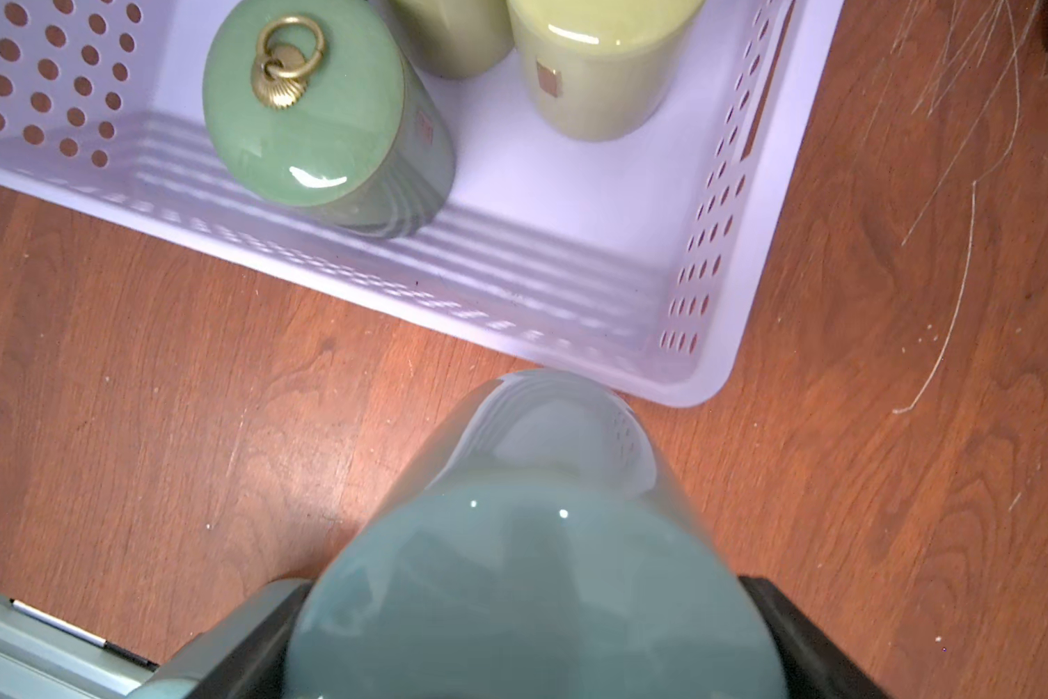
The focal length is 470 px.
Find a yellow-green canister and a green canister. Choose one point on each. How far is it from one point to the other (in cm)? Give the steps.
Yellow-green canister: at (600, 20), depth ≈ 16.3 cm
Green canister: at (323, 115), depth ≈ 16.8 cm
Offset across the image ≈ 10.3 cm
Depth offset = 16.8 - 16.3 = 0.5 cm
Straight-line distance = √(offset across the image² + depth offset²) = √(10.3² + 0.5²) = 10.3 cm
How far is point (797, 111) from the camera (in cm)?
16.1
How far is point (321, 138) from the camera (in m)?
0.169
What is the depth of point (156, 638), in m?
0.274
